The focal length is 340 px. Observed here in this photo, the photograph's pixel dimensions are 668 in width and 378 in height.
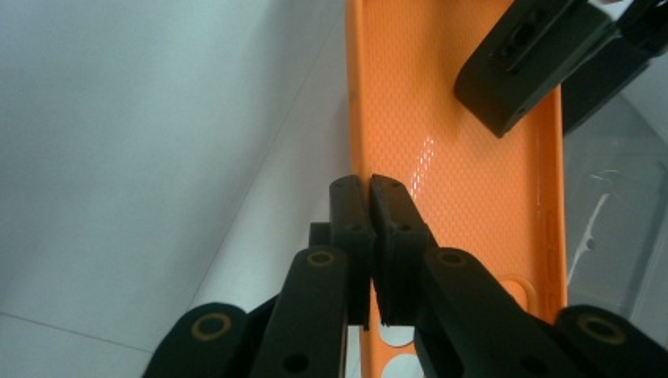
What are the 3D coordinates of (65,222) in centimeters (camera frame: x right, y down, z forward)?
(-9.9, 1.3, 12.6)

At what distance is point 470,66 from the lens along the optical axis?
91mm

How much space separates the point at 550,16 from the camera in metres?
0.076

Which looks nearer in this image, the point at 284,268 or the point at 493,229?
the point at 493,229

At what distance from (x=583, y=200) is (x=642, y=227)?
3.19 inches

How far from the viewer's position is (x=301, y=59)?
0.516 feet

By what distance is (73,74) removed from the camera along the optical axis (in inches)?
4.89

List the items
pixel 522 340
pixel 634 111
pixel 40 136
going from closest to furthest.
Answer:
pixel 522 340, pixel 40 136, pixel 634 111

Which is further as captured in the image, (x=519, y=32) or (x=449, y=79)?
(x=449, y=79)

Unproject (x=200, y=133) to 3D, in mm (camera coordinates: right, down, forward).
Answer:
(-55, -23, 143)

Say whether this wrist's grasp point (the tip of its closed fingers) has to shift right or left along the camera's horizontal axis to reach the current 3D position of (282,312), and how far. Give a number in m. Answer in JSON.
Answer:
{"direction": "left", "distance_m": 0.017}

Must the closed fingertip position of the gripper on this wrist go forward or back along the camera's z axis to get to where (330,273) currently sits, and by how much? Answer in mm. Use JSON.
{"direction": "back", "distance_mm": 49}

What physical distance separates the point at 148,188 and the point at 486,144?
0.126 m

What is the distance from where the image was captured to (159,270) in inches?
5.51

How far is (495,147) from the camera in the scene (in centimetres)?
10.6

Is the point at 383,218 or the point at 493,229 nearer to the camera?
the point at 383,218

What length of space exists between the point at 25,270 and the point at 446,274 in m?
0.145

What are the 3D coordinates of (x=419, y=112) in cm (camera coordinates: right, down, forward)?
(2.5, -2.2, 10.1)

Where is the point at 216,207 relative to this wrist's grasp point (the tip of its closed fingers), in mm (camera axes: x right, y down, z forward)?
(-59, 1, 35)

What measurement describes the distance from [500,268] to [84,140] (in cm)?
15.4

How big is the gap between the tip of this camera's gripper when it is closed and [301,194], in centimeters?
5.5

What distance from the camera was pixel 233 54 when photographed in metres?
0.146

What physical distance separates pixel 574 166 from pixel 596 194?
0.034 metres

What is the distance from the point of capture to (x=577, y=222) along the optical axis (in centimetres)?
24.2

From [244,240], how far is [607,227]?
267 mm

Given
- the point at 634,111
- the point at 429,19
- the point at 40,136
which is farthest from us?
the point at 634,111

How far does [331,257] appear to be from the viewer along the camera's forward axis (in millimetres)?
67
